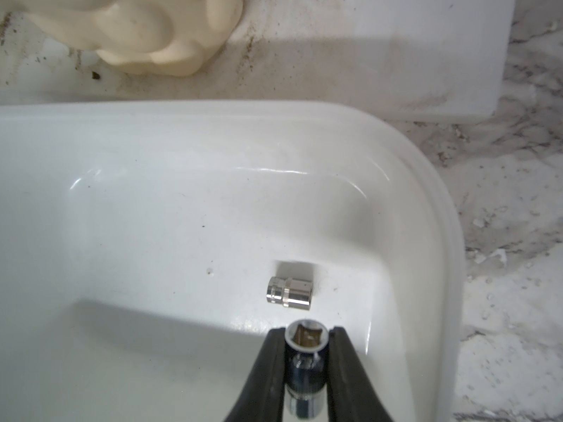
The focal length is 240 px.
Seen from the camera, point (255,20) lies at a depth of 12.5 cm.
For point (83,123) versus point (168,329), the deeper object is point (168,329).
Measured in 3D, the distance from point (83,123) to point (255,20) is 9.2 cm.
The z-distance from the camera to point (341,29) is 11.5 cm.
